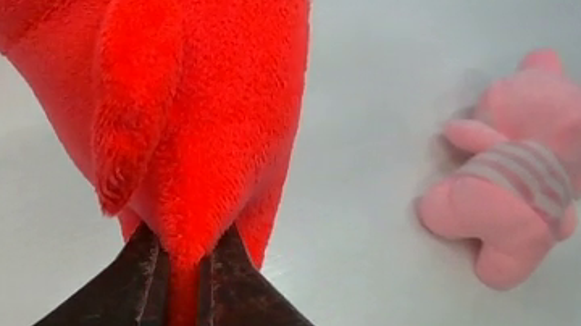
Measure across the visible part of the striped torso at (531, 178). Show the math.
Real size ≈ 6.9 cm
Edge pixels: (487, 152), (570, 201)
Size in pixels = √((570 - 487)² + (201 - 152)²) = 96 px
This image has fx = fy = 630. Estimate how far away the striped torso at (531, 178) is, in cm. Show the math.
Depth = focal length × real size / size in pixels = 630 × 6.9 / 96 = 45.3 cm
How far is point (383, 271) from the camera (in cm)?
44.8
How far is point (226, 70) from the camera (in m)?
0.12
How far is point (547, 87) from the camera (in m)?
0.49
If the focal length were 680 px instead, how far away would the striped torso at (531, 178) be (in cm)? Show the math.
Depth = focal length × real size / size in pixels = 680 × 6.9 / 96 = 48.9 cm
